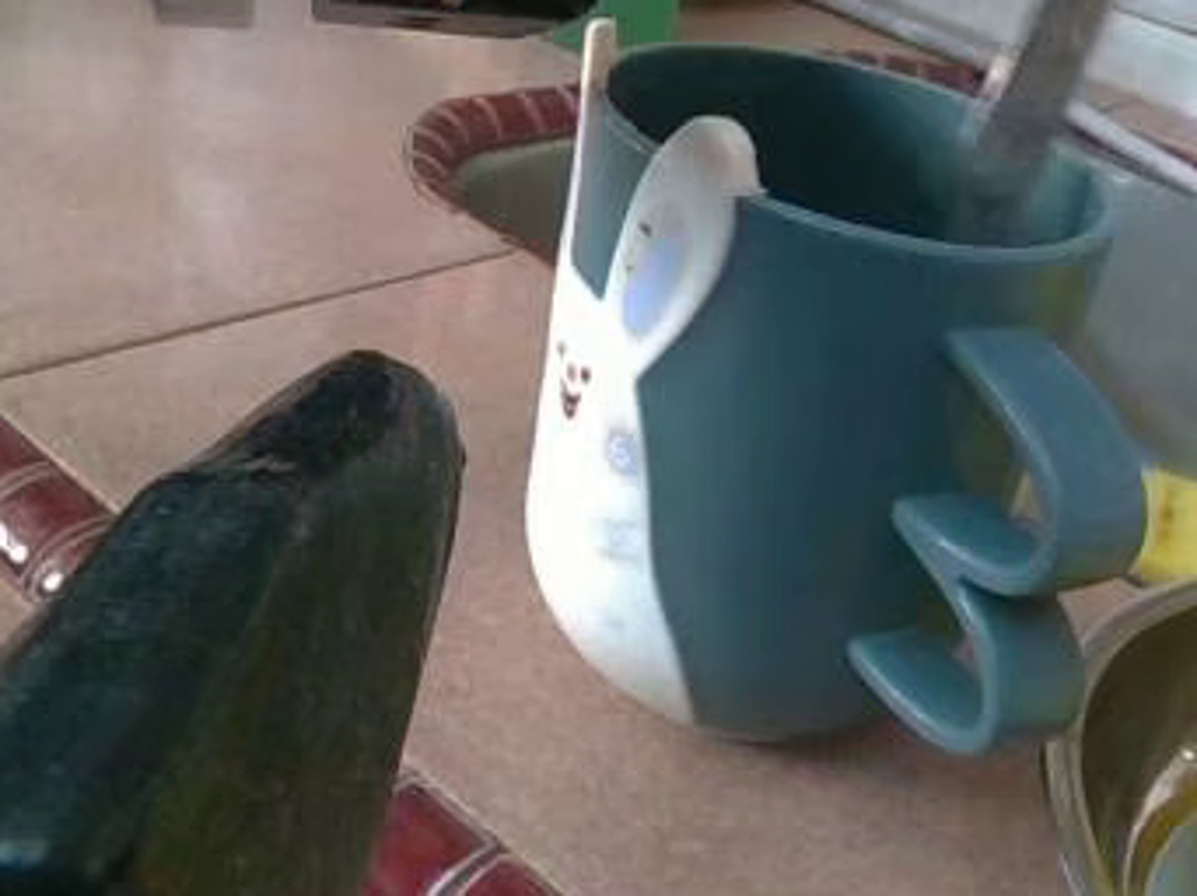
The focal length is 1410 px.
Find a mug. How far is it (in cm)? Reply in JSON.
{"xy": [810, 404], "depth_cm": 18.3}
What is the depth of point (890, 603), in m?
0.200
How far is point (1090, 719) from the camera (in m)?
0.204
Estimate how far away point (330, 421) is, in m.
0.084
